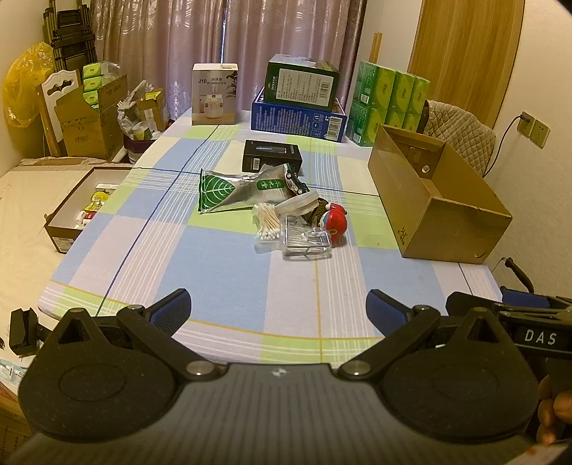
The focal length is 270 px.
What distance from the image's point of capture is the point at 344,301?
1.176 feet

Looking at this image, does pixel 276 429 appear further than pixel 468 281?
No

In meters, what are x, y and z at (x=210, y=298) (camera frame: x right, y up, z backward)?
(-0.091, -0.094, -0.337)

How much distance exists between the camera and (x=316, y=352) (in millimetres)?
295

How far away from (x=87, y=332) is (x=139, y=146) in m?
1.340

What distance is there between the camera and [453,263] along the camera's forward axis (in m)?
0.438

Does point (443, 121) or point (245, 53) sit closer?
point (443, 121)

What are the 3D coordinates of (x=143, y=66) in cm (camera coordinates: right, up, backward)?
(-93.0, 110.0, -142.5)

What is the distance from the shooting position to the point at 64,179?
3.053ft

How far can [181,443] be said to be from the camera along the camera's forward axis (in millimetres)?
35

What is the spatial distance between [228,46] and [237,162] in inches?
49.69

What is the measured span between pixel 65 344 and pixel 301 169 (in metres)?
0.611

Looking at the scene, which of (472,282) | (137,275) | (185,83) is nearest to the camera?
(137,275)

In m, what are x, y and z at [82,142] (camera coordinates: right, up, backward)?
(-0.984, 0.419, -1.023)

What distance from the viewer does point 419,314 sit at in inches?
3.30

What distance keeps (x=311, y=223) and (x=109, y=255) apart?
13.29 inches

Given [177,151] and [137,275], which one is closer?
[137,275]

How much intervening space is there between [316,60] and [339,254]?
719 millimetres

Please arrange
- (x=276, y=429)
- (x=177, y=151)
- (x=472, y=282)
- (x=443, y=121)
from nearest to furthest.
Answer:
(x=276, y=429) < (x=472, y=282) < (x=177, y=151) < (x=443, y=121)

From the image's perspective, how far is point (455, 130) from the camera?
83.6 cm

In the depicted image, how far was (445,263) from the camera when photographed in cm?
43.5

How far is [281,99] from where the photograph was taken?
0.708 m
